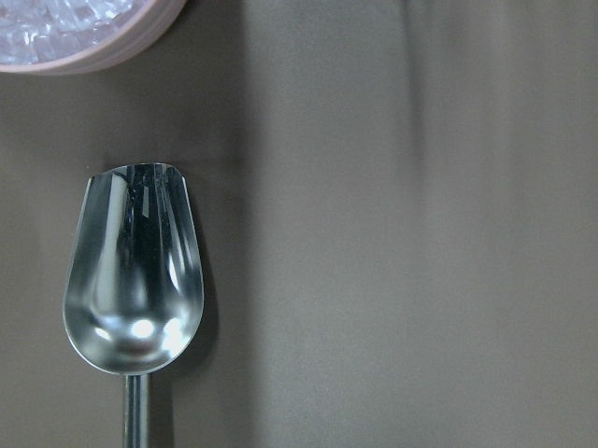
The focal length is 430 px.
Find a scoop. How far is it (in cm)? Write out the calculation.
Location: (131, 279)
Opposite edges: (64, 305), (202, 305)
Span in the image = 202 - 64 = 138 px
Actual span ~ 9.5 cm
Distance from the camera = focal length * actual span / span in the image = 430 * 9.5 / 138 = 29.6 cm
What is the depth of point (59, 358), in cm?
34.0
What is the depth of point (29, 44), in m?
0.25
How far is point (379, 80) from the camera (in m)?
0.32
